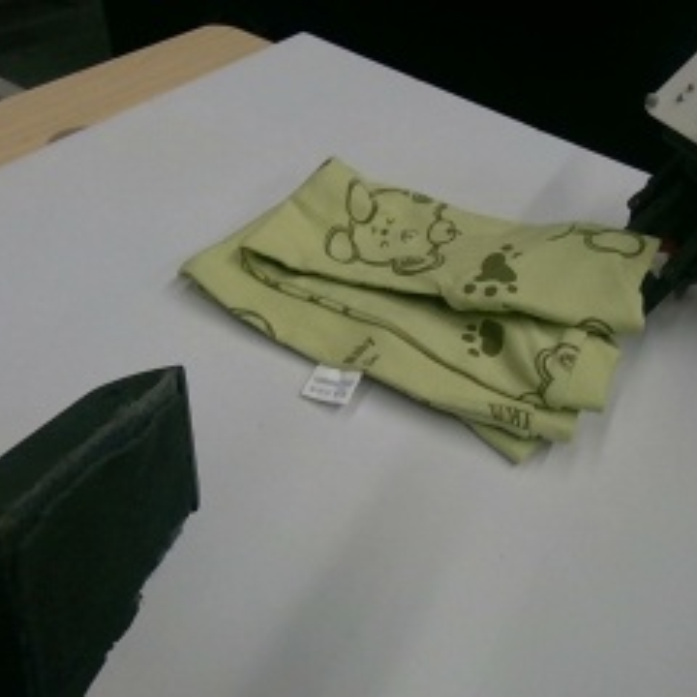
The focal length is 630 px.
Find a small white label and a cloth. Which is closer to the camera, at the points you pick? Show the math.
Small white label: at (332, 384), depth ≈ 31.4 cm
Cloth: at (425, 294), depth ≈ 36.5 cm
Depths: 31.4 < 36.5
Answer: small white label
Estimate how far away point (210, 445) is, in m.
0.285
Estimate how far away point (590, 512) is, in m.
0.301
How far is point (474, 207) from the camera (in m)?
0.455
